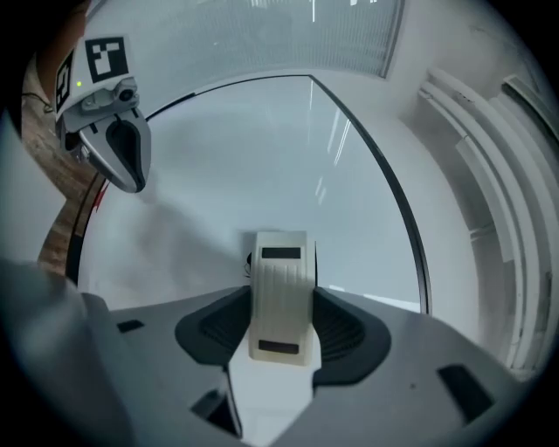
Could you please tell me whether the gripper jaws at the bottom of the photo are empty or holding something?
Holding something
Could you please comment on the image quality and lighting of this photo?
It is a fairly soft, fisheye-distorted image with dark corners, cool-toned light and bright streaks reflected on the glossy surface.
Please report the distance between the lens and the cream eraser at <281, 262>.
9.9 centimeters
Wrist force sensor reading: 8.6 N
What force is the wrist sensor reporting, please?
8.6 N
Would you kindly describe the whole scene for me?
A wrist-mounted or hand-held gripper holds a cream, ridged block with two dark strips above a glossy white surface with a dark border. At the upper left is another gripper with black-and-white square markers on it. White ledge-like structures run along the right side, and some wood-toned flooring shows at the left.
